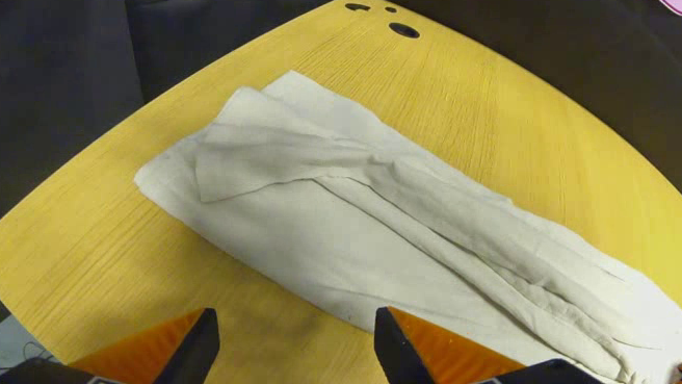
Quick one: depth of the point at (83, 160)? Round it. Don't use digits.
Answer: Twenty centimetres
How much is the distance from the point at (286, 179) to the point at (85, 326)? Round it. Don't use digits.
Answer: Eighteen centimetres
What is the Euclidean distance between the point at (40, 267) and the point at (386, 357)? Round it. Don't use digits.
Answer: Twenty-two centimetres
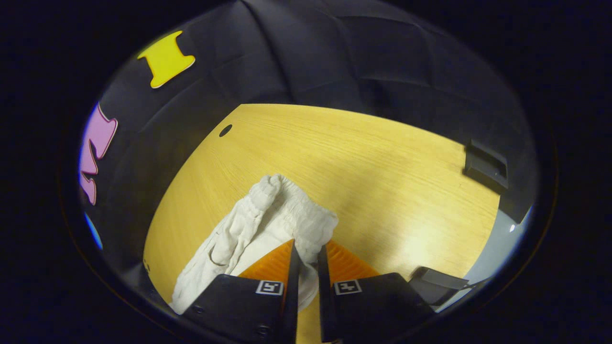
Quick one: depth of the point at (193, 149)? Round it. Don't use digits.
Answer: Forty centimetres
How much is the distance from the point at (367, 237) to the point at (397, 257)? Round it. Don't use digits.
Answer: Four centimetres
What is the Euclidean distance between the point at (404, 148) and the point at (411, 258)? Round it. Don't use digits.
Answer: Sixteen centimetres
